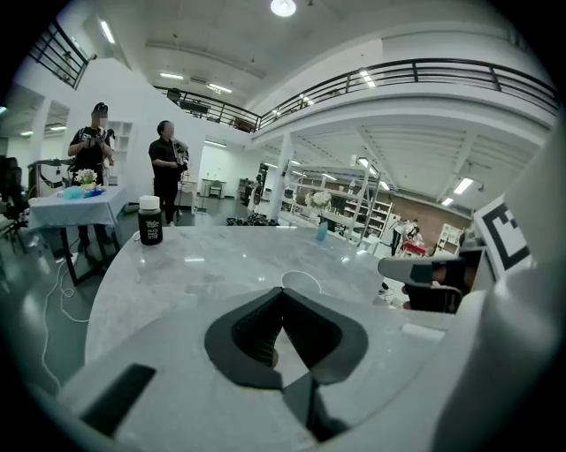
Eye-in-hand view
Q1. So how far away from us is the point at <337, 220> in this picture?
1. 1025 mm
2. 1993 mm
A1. 2.

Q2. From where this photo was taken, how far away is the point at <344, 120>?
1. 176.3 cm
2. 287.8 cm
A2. 1.

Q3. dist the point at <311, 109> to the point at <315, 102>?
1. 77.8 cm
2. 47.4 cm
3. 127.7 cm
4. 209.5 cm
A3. 1.

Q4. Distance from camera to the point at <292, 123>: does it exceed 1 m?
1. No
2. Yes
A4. 2.

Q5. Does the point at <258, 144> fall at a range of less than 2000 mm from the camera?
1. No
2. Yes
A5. 1.

